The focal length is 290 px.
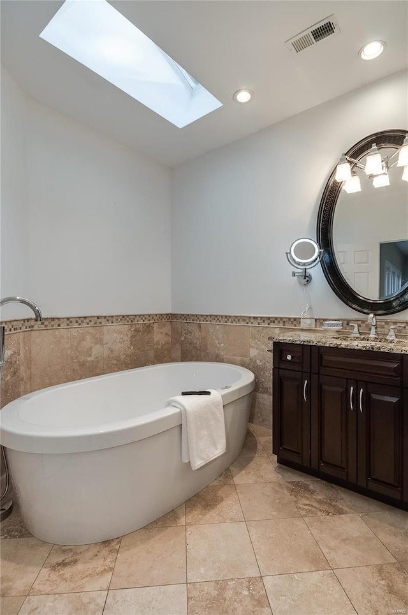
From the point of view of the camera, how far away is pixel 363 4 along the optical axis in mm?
1571

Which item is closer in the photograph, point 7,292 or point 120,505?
point 120,505

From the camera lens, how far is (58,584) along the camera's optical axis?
1.22 m

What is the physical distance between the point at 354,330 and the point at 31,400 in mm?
2185

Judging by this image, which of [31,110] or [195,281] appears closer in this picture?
[31,110]

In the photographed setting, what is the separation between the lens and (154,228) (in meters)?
3.29

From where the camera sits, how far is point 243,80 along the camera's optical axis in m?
2.08

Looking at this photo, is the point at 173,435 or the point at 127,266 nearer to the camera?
the point at 173,435

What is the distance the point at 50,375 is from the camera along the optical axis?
7.80 ft

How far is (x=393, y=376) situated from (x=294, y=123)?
7.15ft

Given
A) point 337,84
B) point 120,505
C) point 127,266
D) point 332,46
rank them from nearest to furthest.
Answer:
point 120,505 → point 332,46 → point 337,84 → point 127,266

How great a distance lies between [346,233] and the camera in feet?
7.37

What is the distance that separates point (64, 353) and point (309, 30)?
279cm

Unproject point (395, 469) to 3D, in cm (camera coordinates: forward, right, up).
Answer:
(158, 103, -87)

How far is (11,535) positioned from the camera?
1476mm

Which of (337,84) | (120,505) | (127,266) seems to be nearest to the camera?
(120,505)

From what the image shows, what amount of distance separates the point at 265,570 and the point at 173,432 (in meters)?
0.71

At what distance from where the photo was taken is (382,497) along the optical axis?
1683 millimetres

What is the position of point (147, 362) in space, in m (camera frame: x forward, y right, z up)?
(3.16, -0.61, -0.59)

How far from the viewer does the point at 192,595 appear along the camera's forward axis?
3.86 feet

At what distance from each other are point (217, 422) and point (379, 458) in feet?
3.01

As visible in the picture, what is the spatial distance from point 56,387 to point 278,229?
218 centimetres

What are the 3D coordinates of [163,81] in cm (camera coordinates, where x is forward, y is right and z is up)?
(240, -33, 185)
